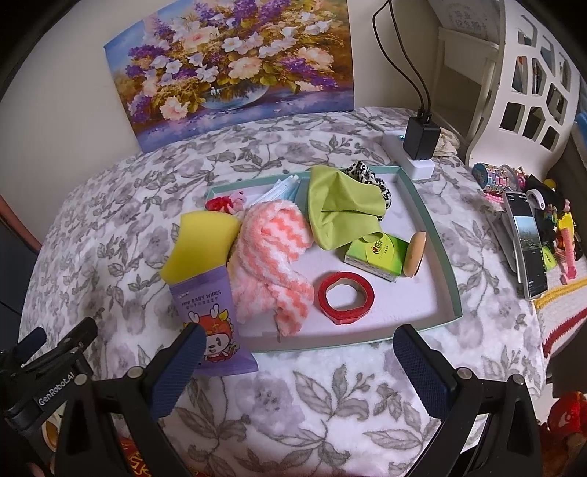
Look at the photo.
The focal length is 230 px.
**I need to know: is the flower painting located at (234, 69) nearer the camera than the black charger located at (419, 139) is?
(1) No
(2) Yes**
(1)

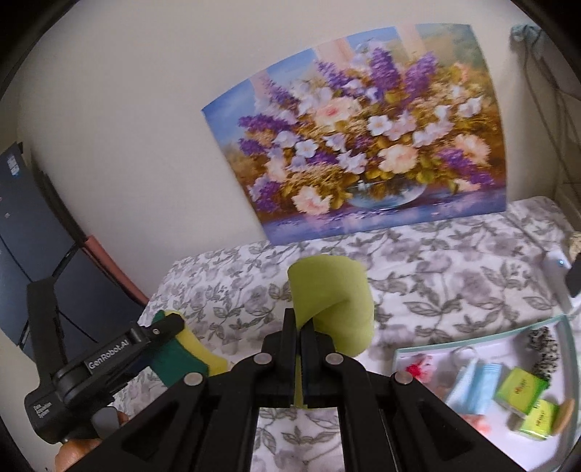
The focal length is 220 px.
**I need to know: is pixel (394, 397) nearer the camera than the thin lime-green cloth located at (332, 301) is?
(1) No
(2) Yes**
(2)

